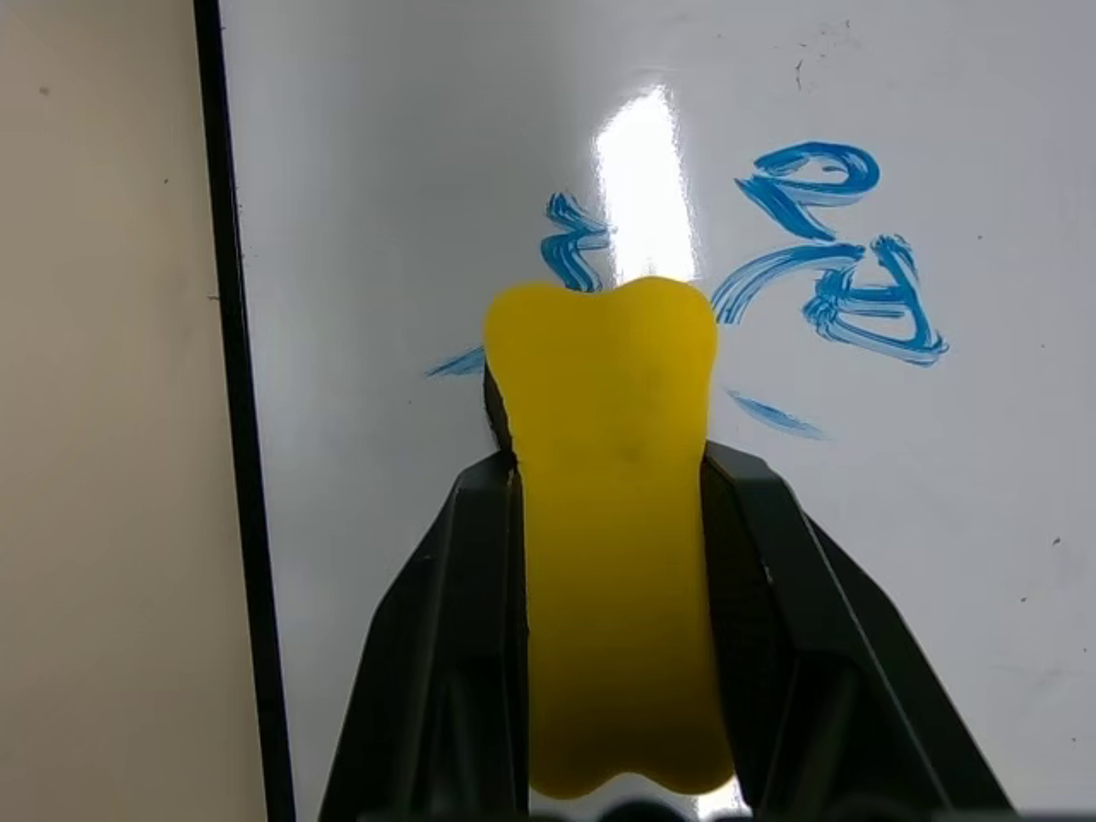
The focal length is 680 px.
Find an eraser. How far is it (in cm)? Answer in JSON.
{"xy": [608, 516], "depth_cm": 8.5}
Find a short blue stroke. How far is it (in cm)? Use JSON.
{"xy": [774, 413], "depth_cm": 11.4}
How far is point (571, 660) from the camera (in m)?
0.08
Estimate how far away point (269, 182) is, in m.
0.12
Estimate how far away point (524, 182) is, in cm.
11.8
